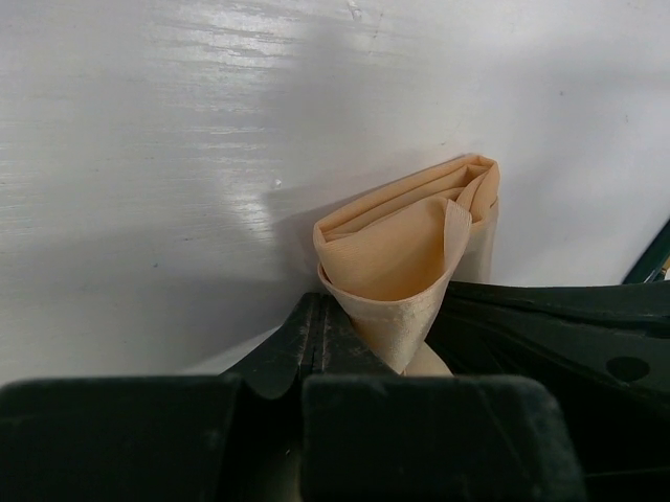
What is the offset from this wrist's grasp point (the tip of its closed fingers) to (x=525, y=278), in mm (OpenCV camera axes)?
(106, -4, 70)

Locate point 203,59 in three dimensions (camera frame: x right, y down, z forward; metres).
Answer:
(-0.034, -0.049, 0.101)

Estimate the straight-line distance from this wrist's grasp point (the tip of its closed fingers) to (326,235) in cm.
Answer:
2.9

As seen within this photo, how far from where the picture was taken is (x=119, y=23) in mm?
90

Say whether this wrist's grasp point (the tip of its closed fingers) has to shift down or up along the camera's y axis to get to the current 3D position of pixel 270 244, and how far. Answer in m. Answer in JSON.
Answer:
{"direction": "up", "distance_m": 0.020}

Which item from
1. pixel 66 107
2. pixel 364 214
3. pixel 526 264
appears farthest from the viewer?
pixel 526 264

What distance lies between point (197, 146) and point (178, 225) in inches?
0.88

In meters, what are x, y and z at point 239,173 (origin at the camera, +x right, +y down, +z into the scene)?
(-0.028, -0.024, 0.117)

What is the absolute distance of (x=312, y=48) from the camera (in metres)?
0.11

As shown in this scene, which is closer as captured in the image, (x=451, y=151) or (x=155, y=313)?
(x=155, y=313)

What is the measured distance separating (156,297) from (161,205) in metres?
0.03

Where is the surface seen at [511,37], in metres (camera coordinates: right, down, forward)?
(0.064, -0.081, 0.148)

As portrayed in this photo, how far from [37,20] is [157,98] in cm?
2.6

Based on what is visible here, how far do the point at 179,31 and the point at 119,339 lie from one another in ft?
0.28

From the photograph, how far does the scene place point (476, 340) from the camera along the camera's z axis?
0.437 ft

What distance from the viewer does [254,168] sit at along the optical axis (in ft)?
0.39

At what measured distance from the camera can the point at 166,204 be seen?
111mm

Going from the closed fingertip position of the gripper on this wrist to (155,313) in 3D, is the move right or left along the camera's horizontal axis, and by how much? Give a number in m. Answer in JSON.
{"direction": "left", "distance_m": 0.048}

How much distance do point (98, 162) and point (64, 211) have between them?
1.5cm

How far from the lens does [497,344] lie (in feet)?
0.42

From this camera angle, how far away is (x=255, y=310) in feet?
0.46

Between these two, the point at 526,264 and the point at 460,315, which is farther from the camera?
the point at 526,264

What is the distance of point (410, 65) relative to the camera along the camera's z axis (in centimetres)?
13.2

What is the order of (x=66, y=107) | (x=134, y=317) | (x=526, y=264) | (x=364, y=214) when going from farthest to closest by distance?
(x=526, y=264) > (x=364, y=214) > (x=134, y=317) > (x=66, y=107)

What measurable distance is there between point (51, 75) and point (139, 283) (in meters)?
0.06

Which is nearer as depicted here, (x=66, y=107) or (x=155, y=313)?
(x=66, y=107)

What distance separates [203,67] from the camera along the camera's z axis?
10.2cm
